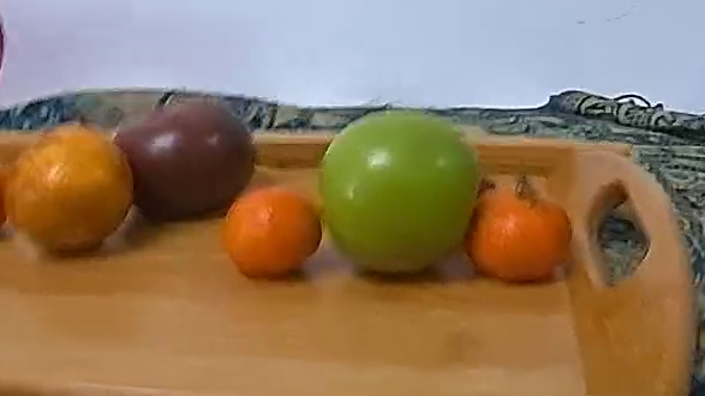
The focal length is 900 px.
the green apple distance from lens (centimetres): 30.9
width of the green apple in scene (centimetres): 5.6
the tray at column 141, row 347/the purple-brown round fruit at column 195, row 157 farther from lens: purple-brown round fruit
